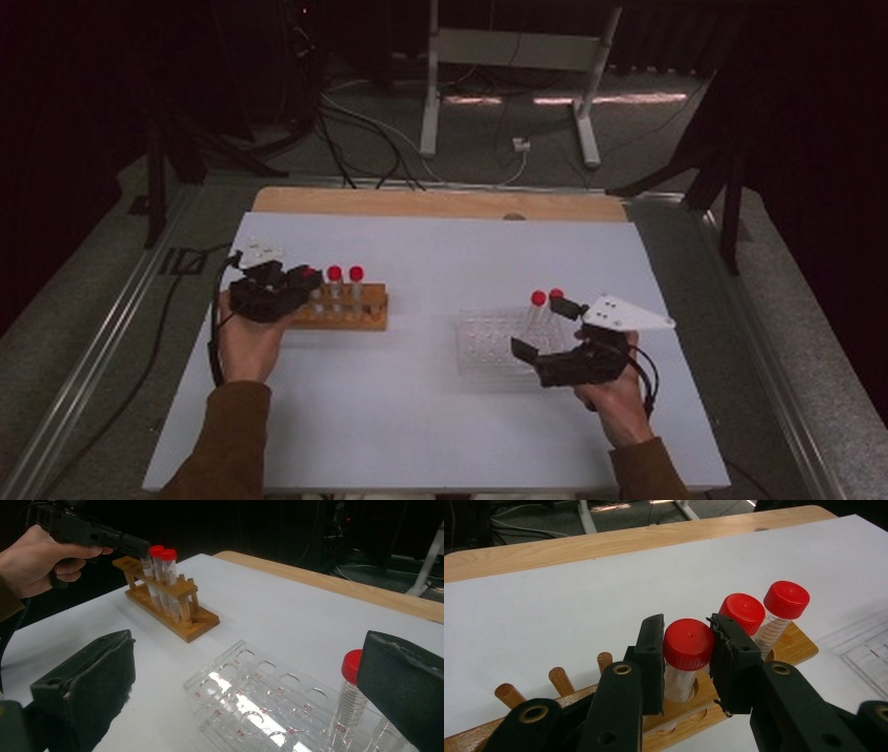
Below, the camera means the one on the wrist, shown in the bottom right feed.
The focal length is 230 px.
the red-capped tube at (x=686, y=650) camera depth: 3 in
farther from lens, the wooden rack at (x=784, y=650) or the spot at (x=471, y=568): the spot at (x=471, y=568)
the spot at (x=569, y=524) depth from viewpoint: 58 in
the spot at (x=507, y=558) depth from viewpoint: 13 in
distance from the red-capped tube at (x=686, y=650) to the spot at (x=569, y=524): 66 in
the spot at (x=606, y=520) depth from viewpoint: 61 in
